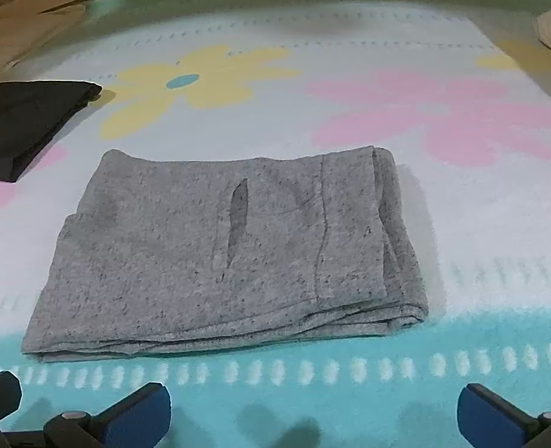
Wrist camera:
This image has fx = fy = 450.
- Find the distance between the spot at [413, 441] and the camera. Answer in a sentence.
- The camera is 22.0 cm from the spot at [413, 441].
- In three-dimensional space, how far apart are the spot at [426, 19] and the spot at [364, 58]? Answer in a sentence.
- It comes to 23.3 cm.
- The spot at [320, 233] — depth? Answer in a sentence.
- The depth is 33.5 cm.
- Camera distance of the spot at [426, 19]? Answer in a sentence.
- Its depth is about 73.5 cm.
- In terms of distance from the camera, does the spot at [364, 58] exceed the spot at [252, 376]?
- yes
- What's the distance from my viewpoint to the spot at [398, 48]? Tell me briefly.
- 63.8 cm, roughly.
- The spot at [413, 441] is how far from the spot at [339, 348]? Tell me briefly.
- Somewhere around 7.8 cm.
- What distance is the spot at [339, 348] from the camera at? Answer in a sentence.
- It's roughly 27.5 cm from the lens.
